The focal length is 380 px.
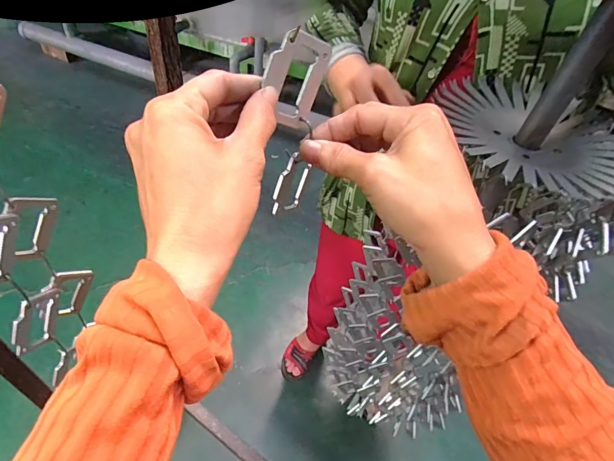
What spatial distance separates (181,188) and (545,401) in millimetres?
212

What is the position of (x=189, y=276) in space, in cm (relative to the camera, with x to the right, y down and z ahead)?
(-5.1, 2.0, 15.8)

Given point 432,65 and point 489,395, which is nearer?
point 489,395

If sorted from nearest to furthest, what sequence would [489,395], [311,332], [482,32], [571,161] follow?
[489,395], [571,161], [482,32], [311,332]

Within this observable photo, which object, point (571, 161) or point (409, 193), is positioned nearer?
point (409, 193)

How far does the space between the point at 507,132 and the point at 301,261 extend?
128.2 centimetres

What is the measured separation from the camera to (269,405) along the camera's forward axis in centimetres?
127.2

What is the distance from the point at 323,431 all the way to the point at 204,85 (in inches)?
49.88

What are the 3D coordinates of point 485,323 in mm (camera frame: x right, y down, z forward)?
(90, 47, 204)

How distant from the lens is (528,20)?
1.411 feet

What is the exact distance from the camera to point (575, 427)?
0.684 feet

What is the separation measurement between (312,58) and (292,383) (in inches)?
48.84

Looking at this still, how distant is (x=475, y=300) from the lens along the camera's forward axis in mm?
200

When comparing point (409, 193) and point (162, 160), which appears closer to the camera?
point (162, 160)

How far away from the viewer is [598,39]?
0.334 m

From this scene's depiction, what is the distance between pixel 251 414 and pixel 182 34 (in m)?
2.320

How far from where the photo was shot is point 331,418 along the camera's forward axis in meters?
1.239

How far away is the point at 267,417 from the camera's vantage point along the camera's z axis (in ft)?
4.104

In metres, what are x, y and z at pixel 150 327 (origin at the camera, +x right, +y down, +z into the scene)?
(-0.061, 0.038, 0.142)

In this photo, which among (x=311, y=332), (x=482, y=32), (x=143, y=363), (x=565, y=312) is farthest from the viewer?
(x=565, y=312)

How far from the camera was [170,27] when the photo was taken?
0.483 m

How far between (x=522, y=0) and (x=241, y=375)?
48.47 inches

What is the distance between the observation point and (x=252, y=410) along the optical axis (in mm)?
1250
